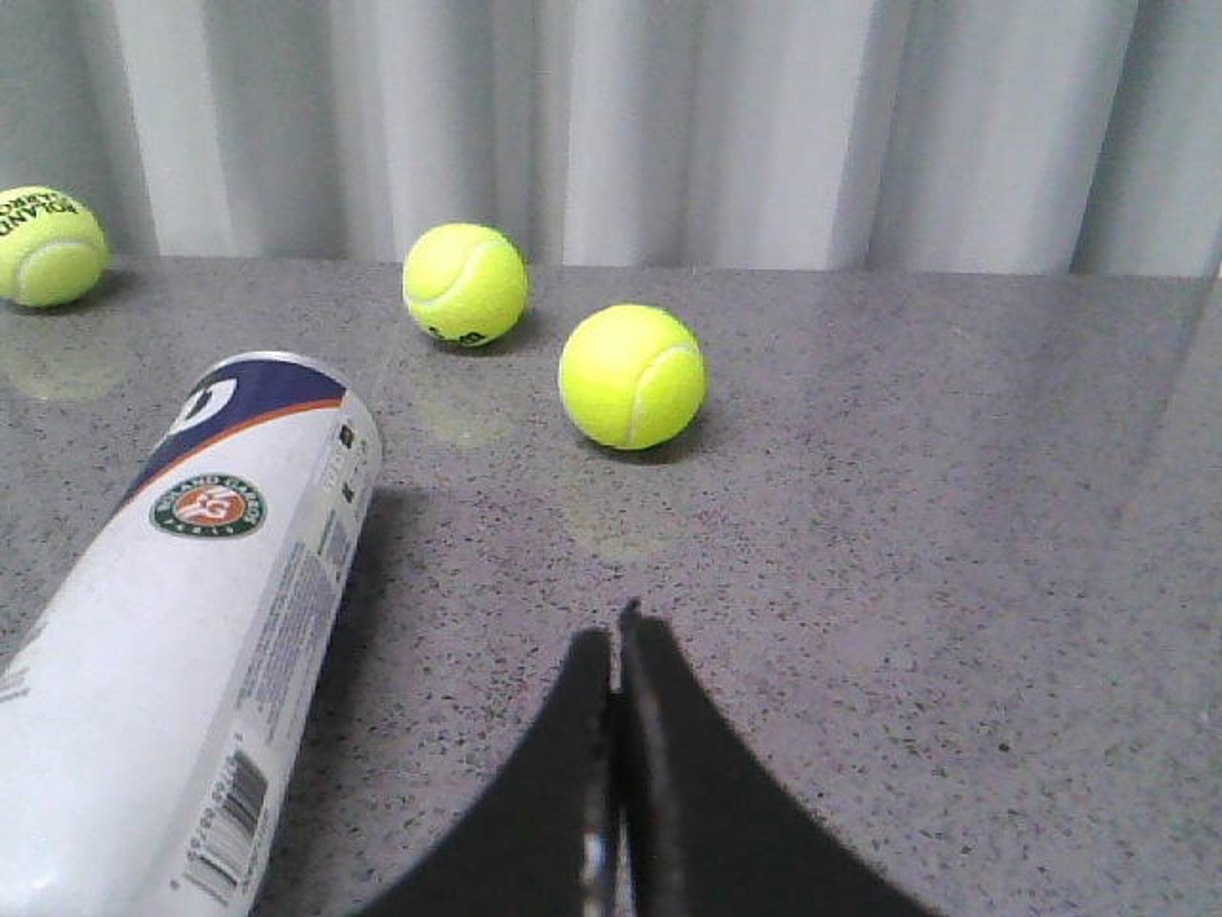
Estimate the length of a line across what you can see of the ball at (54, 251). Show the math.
Real size ≈ 6.4 cm
Edges: (54, 190), (54, 304)
Size in pixels = 304 - 190 = 114 px
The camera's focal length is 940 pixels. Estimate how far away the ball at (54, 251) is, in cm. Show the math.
Distance = focal length · real size / size in pixels = 940 · 6.4 / 114 = 52.8 cm
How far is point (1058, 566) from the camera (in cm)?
38.0
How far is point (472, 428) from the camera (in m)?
0.453
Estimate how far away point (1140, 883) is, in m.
0.260
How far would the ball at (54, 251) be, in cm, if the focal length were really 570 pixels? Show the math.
Distance = focal length · real size / size in pixels = 570 · 6.4 / 114 = 32.0 cm
